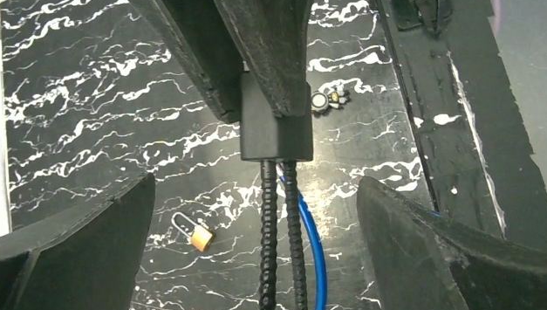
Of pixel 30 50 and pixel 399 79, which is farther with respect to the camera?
pixel 30 50

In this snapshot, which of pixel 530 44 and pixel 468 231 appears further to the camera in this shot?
pixel 530 44

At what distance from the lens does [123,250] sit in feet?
0.378

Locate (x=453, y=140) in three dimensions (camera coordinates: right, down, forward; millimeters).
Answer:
(226, -19, 480)

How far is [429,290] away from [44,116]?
753mm

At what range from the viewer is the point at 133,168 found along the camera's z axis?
611 millimetres

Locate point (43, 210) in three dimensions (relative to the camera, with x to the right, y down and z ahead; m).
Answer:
(-0.413, 0.099, 0.662)

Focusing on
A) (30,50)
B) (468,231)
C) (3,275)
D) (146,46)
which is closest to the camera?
(3,275)

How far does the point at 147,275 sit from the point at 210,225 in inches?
5.18

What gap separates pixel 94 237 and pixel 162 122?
52.8 cm

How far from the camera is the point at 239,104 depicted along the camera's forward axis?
130mm

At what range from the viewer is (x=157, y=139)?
0.601 metres

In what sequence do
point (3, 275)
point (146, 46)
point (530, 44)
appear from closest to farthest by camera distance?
point (3, 275)
point (530, 44)
point (146, 46)

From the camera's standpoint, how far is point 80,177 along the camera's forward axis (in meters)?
0.637

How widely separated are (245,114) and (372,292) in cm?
43.0

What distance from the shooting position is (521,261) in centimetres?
6.9

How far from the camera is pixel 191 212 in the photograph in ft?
1.874

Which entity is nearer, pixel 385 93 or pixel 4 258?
pixel 4 258

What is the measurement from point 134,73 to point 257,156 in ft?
1.866

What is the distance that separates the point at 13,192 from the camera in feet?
2.227

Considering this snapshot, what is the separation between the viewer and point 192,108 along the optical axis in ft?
1.927

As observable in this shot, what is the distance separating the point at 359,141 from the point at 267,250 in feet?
1.320

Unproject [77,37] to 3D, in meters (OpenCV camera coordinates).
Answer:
(-0.362, -0.216, 0.671)
